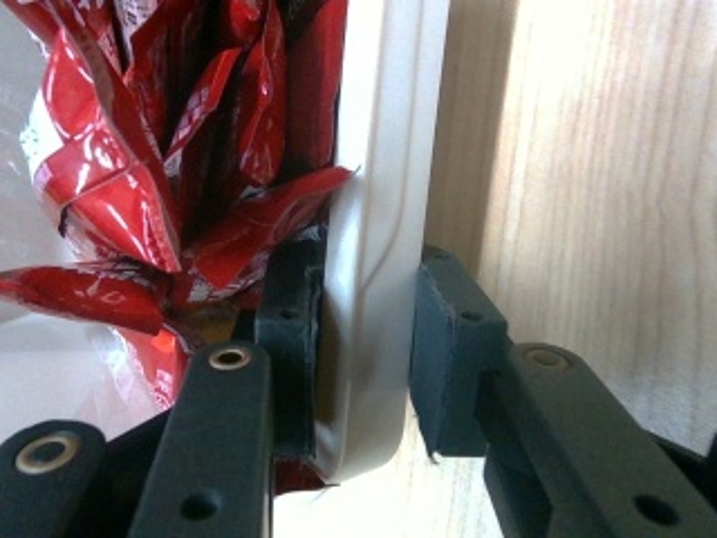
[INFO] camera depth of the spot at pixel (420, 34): 86mm
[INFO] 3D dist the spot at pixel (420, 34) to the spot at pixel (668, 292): 65mm
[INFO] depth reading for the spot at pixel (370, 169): 85mm
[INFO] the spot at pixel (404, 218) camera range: 90mm
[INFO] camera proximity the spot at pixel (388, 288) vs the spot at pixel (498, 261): the spot at pixel (388, 288)
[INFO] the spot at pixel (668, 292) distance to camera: 95mm
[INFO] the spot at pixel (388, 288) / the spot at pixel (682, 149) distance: 59mm
